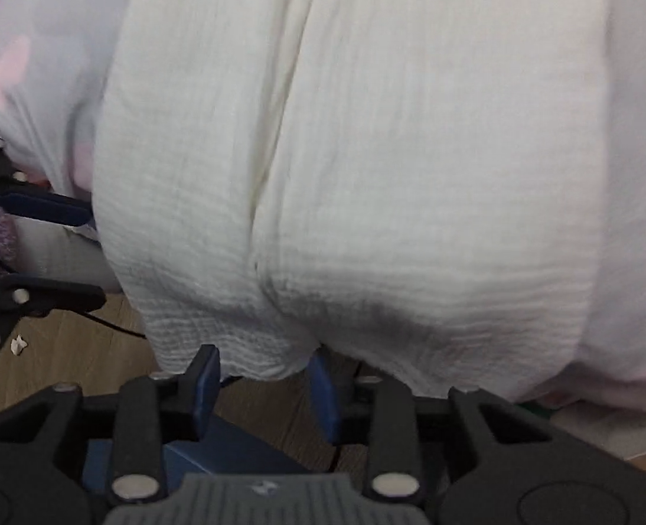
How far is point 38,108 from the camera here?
235 millimetres

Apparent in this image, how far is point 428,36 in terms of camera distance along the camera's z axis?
154mm

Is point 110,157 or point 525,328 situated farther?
point 110,157

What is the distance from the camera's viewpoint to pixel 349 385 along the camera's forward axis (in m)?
0.101

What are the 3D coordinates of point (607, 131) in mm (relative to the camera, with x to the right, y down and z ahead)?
(101, -44, 126)

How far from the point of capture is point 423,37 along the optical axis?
155 millimetres

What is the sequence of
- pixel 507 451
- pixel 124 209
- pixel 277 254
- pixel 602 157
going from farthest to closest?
pixel 124 209 > pixel 277 254 > pixel 602 157 > pixel 507 451

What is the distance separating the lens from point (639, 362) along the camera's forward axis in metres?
0.148

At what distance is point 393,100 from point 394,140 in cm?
1.6

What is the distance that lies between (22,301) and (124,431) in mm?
104

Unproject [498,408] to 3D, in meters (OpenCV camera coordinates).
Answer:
(0.036, 0.030, 0.082)

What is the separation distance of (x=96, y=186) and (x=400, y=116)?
0.517 feet

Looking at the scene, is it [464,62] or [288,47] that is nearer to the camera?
[464,62]

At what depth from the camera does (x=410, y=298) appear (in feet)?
0.515

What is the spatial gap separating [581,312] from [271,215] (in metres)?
0.125

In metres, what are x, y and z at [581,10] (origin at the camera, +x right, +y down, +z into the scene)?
(0.103, -0.094, 0.128)

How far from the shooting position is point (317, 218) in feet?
0.548

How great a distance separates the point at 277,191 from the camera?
6.83 inches

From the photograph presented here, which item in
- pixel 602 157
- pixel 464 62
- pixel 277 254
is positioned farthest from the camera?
pixel 277 254

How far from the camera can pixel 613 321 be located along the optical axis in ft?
0.480

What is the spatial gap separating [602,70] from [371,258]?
113 millimetres

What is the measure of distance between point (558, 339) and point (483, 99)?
0.091 meters

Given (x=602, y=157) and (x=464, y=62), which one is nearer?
(x=602, y=157)
